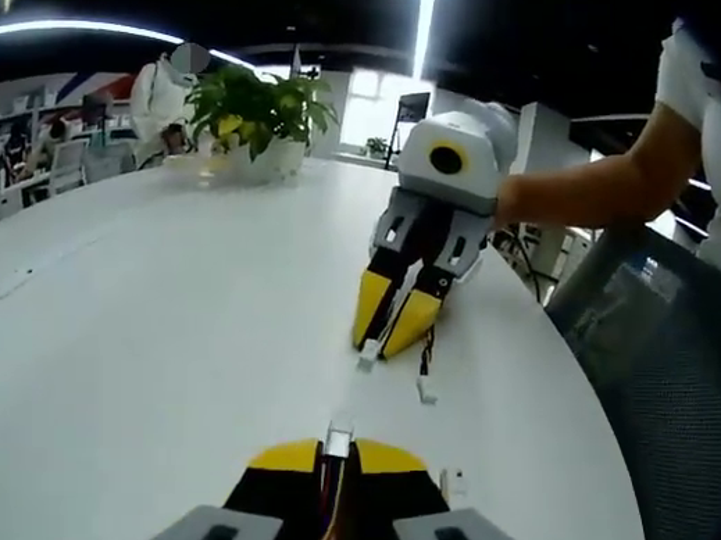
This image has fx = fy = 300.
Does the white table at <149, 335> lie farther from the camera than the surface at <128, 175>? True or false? False.
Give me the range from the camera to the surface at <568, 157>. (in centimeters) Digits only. 383.2
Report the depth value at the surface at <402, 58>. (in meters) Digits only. 4.135
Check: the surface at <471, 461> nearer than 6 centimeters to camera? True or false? False.
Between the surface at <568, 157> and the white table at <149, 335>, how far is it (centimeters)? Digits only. 562.5
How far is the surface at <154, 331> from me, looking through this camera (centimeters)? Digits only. 15.7
